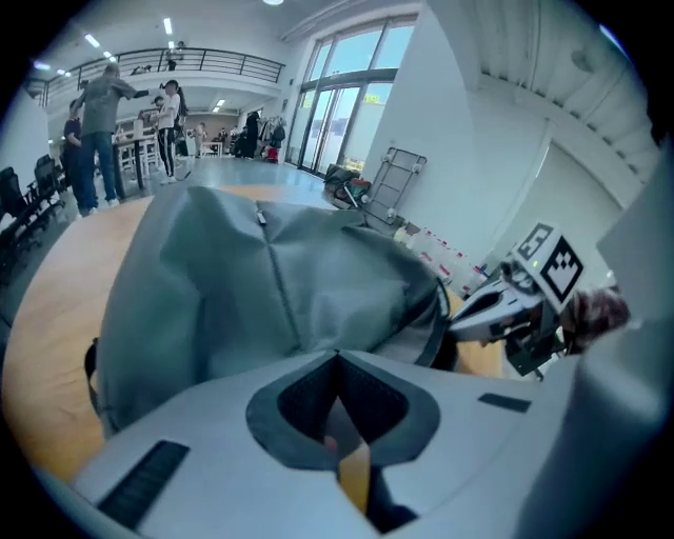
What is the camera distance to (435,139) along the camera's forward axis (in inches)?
63.96

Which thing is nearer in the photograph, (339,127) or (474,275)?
(474,275)

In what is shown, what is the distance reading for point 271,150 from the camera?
4298 mm

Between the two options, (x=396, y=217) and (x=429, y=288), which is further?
(x=396, y=217)

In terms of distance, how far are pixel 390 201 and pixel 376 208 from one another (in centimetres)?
26.1

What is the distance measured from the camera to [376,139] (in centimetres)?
227.7

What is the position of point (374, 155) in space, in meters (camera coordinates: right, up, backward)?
(0.692, 2.063, -2.385)

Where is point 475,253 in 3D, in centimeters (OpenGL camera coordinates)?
(186.2, 25.2, -169.7)

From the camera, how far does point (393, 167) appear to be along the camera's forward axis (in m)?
2.154

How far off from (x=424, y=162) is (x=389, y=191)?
684 mm

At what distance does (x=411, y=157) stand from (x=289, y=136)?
14.368 feet

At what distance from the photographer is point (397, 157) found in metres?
2.072

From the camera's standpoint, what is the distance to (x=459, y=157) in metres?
1.492

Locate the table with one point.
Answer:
[53, 306]

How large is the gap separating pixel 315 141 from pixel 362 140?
64.84 inches

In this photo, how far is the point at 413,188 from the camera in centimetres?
206.5

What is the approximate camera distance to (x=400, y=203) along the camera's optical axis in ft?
7.394

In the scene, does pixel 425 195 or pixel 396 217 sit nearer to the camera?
pixel 425 195

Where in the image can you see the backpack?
(275, 285)
